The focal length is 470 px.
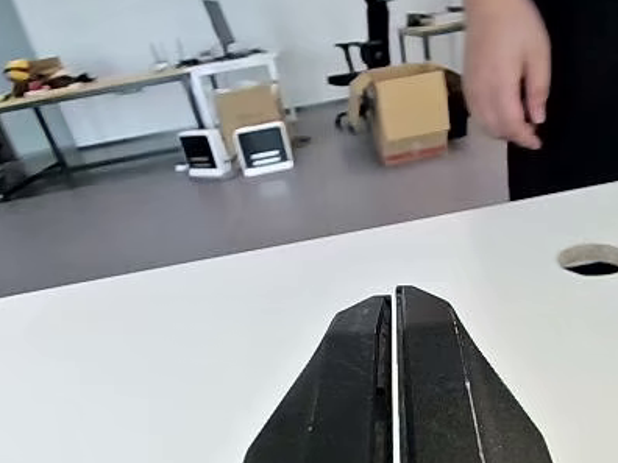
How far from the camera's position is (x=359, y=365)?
0.069m

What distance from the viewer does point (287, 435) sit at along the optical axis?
2.34 inches

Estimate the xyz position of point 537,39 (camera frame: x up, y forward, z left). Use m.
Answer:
(0.193, 0.482, -0.232)

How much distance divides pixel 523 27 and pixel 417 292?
488 mm

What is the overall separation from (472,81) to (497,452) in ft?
1.715

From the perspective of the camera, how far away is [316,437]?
0.192 feet

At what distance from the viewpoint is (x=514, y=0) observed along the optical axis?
47.8cm

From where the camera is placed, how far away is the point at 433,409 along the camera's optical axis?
59mm

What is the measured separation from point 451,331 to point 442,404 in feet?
0.051

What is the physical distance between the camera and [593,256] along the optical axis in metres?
0.374

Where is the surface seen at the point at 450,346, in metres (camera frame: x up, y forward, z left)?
(-0.018, 0.069, -0.022)

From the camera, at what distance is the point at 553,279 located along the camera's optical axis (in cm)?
35.5

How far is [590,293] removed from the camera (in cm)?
33.2

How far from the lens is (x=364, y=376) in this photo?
6.7cm

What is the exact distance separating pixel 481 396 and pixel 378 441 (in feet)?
0.051

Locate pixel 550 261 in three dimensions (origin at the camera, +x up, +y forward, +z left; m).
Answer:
(-0.024, 0.381, -0.204)
